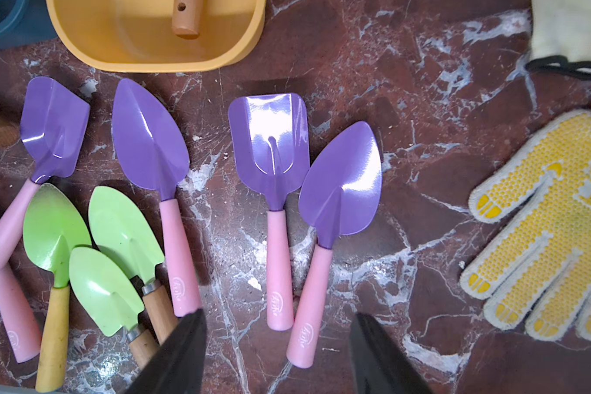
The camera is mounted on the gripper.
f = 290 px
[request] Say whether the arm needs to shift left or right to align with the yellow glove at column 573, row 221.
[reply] The yellow glove at column 573, row 221? right.
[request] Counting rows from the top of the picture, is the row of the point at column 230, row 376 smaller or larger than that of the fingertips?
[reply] The row number is larger for the point at column 230, row 376.
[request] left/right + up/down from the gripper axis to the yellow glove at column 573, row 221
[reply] Go 25 centimeters to the right and 7 centimeters down.
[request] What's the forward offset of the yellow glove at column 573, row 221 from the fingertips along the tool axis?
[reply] 14 centimeters along the approach axis.
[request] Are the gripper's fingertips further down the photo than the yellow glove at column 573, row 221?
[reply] Yes.
